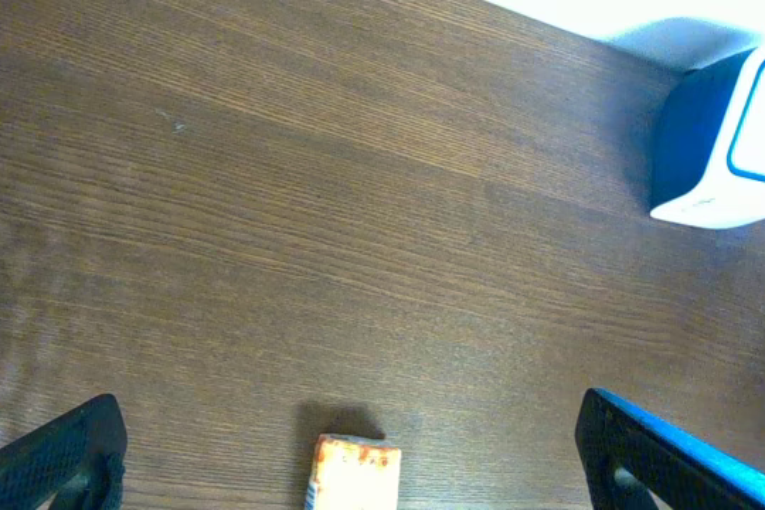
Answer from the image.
Along the tool's pointing axis, how far past the tip is the blue-and-white scanner? About 25.8 centimetres.
left or right to line up w/ the blue-and-white scanner? Right.
